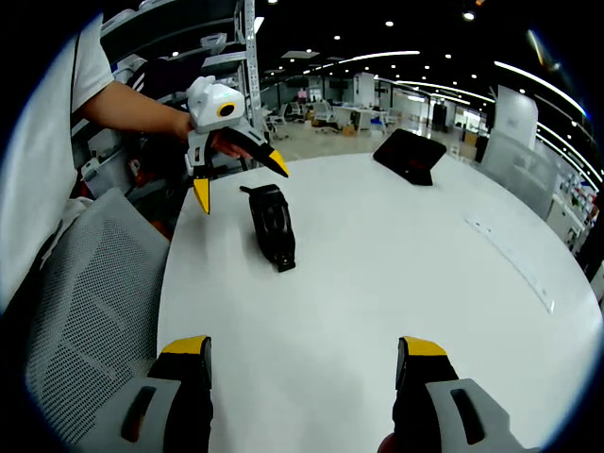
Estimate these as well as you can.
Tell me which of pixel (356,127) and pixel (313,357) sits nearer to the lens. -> pixel (313,357)
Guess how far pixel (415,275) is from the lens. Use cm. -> 23.5
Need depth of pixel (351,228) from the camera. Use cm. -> 31.3
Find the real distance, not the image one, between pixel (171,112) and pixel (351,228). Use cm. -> 36.9
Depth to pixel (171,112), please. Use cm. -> 23.1
